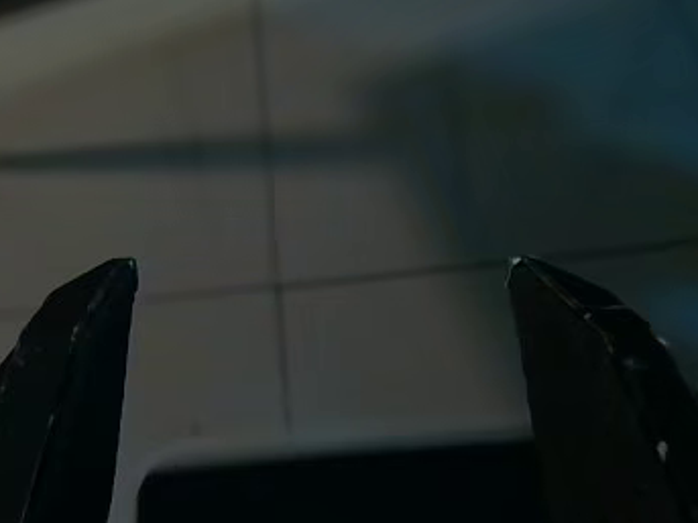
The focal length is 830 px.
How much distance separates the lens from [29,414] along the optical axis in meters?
0.074

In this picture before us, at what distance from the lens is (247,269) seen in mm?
920

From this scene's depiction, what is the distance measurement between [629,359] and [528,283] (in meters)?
0.026

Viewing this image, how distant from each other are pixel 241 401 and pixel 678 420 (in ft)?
2.614

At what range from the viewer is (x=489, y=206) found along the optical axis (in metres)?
0.951

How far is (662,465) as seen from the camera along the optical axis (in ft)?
0.247

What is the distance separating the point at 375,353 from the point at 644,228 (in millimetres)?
333

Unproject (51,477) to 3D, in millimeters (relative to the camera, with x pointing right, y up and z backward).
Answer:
(-26, -19, -71)

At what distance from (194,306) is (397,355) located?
22.7 centimetres

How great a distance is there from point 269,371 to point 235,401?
4.8cm

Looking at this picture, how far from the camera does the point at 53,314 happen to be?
3.60 inches

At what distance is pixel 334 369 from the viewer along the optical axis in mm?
870

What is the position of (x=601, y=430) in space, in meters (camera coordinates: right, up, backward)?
(0.025, -0.017, -0.085)

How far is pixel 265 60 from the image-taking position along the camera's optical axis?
1.065 metres

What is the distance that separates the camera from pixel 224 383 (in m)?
0.860

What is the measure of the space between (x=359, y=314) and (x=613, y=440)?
81.4cm

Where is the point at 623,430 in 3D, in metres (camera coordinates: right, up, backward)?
(0.026, -0.016, -0.081)

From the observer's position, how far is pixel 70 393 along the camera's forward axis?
0.077 metres
